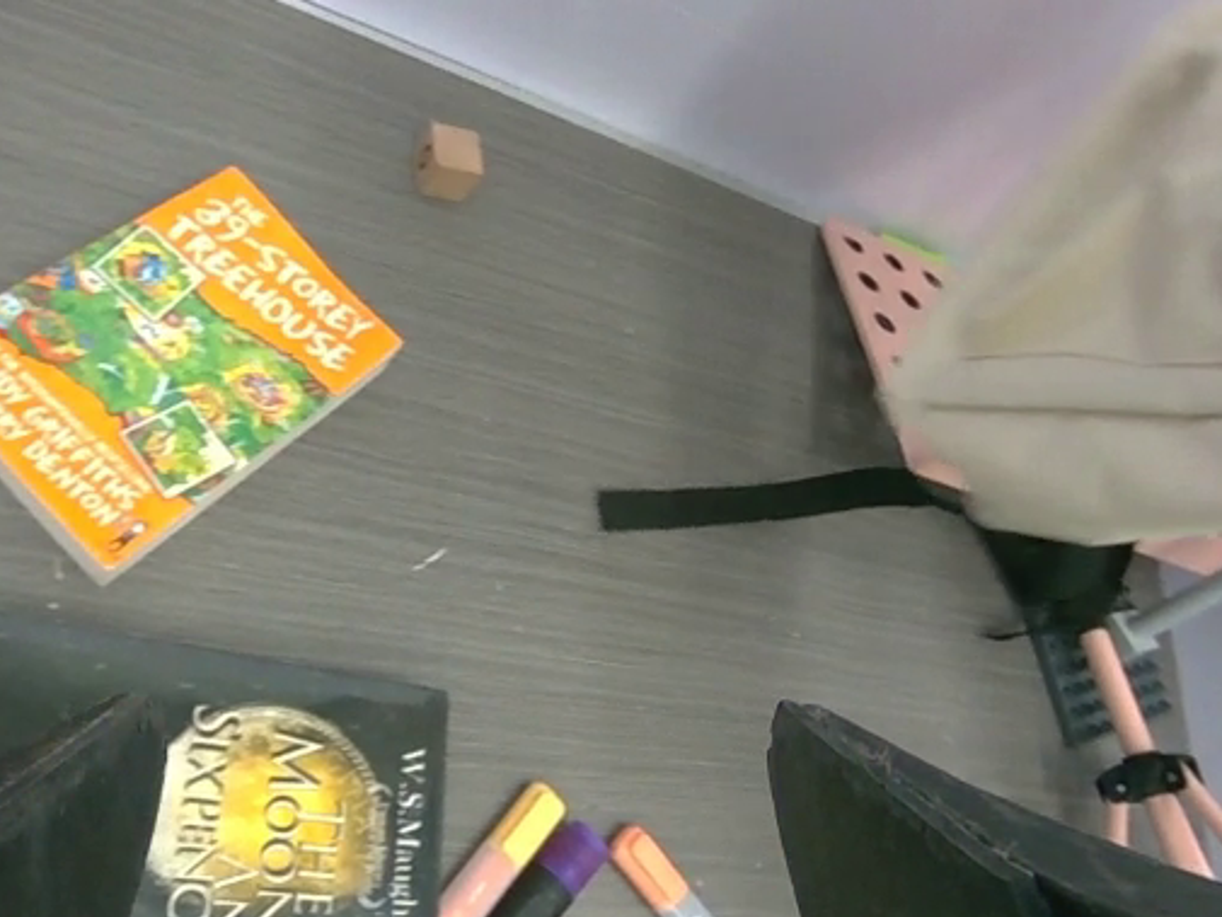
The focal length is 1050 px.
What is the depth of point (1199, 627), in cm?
88.1
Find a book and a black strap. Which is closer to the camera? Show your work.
Book: pixel (163, 356), depth ≈ 49.7 cm
Black strap: pixel (635, 509), depth ≈ 63.6 cm
Compare the depths: 49.7 < 63.6
Answer: book
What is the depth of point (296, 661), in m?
0.51
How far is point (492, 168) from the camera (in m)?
0.66
